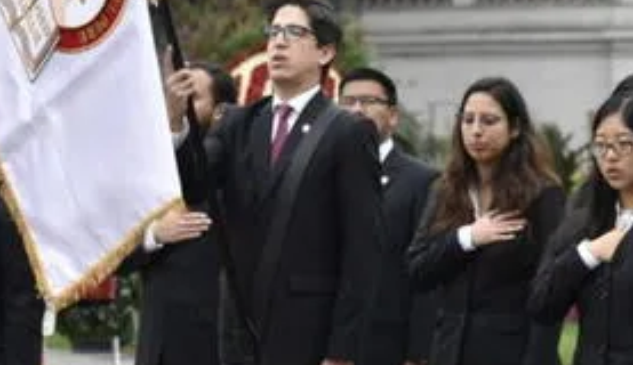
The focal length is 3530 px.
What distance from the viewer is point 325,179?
11.9 meters

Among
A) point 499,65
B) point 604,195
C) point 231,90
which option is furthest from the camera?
point 499,65

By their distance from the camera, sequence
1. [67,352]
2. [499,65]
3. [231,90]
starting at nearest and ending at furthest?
[231,90]
[67,352]
[499,65]

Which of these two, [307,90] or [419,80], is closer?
[307,90]

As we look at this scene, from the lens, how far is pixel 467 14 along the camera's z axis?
4872 centimetres

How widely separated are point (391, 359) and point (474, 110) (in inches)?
62.8

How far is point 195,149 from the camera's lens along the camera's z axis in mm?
11948

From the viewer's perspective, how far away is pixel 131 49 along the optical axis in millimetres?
11538

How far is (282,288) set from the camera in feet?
39.0

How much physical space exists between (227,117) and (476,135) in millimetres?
888

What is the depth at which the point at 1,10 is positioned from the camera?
1189cm

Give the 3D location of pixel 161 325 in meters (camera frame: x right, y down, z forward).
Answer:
(-0.58, 0.53, 13.07)

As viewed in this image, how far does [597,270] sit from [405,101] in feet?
126

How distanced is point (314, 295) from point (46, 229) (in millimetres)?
927

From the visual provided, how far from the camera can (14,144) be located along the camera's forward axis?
11855mm

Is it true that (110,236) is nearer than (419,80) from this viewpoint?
Yes

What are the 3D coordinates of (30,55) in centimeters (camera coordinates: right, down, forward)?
(-96, -43, 1184)

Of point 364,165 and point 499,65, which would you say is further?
point 499,65

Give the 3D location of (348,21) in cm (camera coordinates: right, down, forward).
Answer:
(36, -181, 3959)

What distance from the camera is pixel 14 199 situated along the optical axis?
38.9ft

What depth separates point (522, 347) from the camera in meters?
12.5

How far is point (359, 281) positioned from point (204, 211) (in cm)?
124

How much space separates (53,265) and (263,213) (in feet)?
2.52
